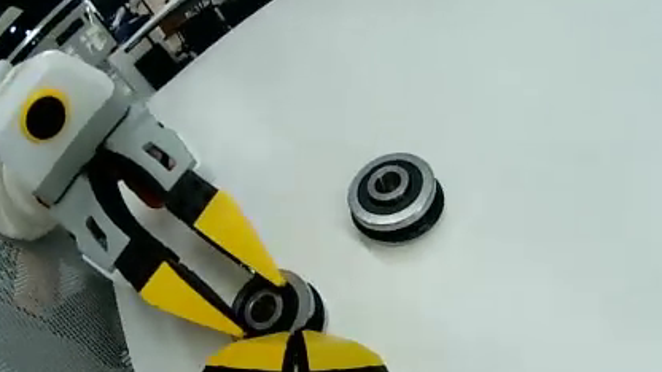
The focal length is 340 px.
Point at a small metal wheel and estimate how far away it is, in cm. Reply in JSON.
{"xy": [393, 196], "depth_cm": 13.9}
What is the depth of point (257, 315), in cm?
13.5
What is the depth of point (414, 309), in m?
0.12
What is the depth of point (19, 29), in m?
4.04
